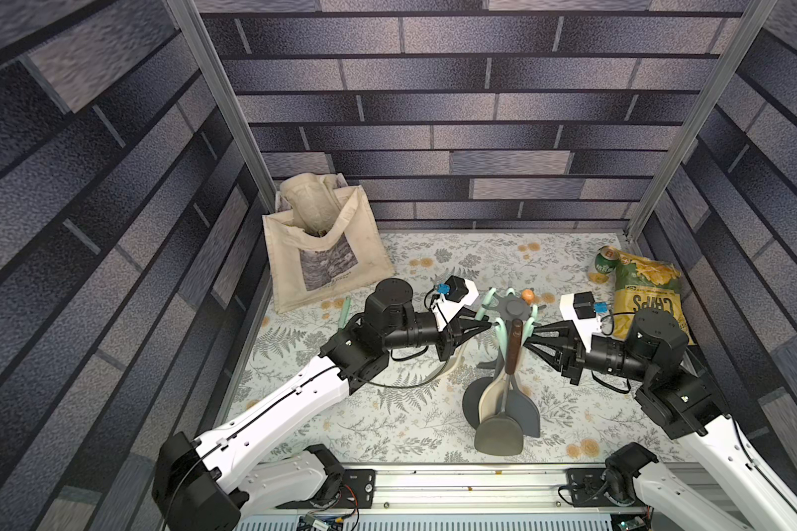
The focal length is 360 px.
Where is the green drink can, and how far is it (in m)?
(608, 256), 1.022 m
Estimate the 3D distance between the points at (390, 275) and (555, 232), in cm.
58.5
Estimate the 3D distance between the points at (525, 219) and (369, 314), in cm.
84.4
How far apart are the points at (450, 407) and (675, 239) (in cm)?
80.1
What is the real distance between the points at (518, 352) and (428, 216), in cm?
75.2
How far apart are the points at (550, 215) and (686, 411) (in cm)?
83.9
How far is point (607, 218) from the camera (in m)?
1.233
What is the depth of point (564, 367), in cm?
58.8
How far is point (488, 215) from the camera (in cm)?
123.0
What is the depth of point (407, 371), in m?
0.922
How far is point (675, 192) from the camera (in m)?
1.054
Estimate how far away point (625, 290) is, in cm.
99.6
